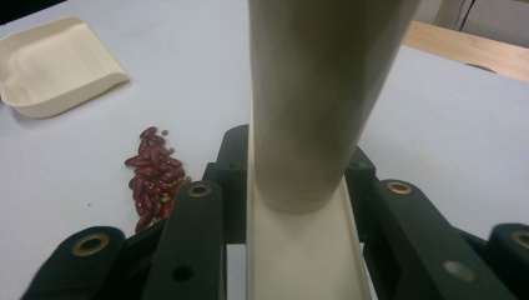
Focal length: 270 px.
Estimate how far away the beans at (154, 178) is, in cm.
20.1
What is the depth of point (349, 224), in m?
0.074
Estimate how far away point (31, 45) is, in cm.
34.2
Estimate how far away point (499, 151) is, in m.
0.194
